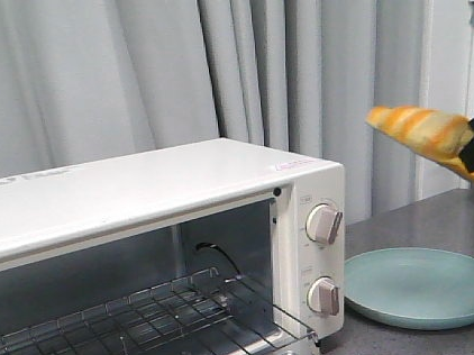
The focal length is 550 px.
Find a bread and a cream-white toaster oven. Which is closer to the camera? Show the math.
Bread: at (434, 134), depth ~ 52.0 cm
Cream-white toaster oven: at (82, 294), depth ~ 58.8 cm
Depths: 52.0 < 58.8
Closer to the camera: bread
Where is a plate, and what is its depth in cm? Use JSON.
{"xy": [404, 287], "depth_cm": 70.7}
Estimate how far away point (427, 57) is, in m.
0.98
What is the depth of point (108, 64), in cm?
63.9
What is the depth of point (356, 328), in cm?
63.1
